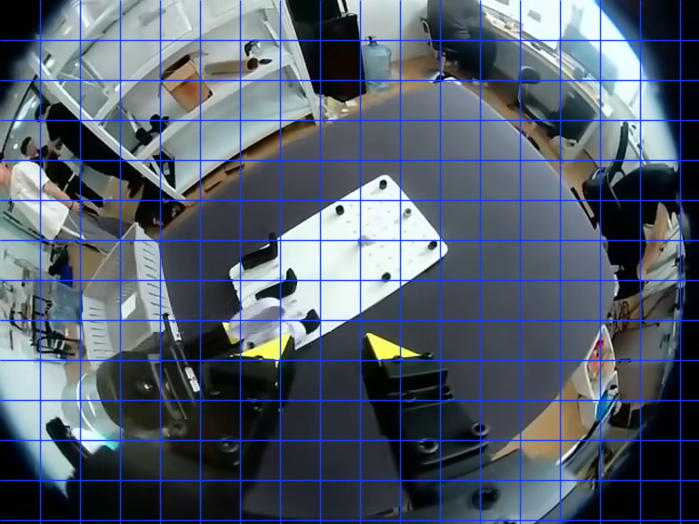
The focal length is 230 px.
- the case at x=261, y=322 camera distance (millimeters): 160
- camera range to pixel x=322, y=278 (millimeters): 318
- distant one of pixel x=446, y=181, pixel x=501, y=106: pixel x=501, y=106
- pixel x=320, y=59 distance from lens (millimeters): 1075
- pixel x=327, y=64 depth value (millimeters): 1135
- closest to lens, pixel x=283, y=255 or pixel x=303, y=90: pixel x=283, y=255
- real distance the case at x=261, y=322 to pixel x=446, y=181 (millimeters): 346
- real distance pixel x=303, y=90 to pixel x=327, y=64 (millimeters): 259
